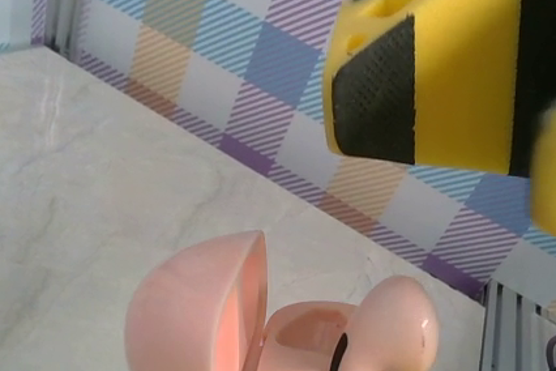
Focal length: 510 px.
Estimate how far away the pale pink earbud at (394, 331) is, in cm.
7.3
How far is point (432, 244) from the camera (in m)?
0.731
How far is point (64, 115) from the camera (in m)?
0.615
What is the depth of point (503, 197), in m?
0.668
